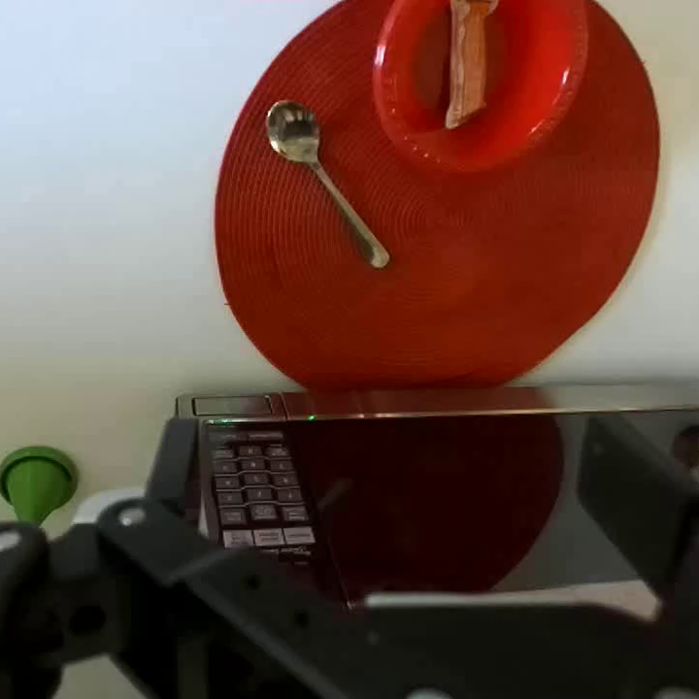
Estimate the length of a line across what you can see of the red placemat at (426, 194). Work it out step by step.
True size: about 36.2 cm
Endpoints: (216, 194), (653, 194)
Size in the image = 653 - 216 = 437 px
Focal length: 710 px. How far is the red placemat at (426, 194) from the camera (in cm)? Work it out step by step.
Distance = focal length * true size / size in the image = 710 * 36.2 / 437 = 58.8 cm
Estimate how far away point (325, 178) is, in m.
0.549
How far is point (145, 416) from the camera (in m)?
0.634
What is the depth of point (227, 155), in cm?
53.7
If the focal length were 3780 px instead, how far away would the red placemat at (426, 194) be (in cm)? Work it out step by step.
Distance = focal length * true size / size in the image = 3780 * 36.2 / 437 = 313.1 cm
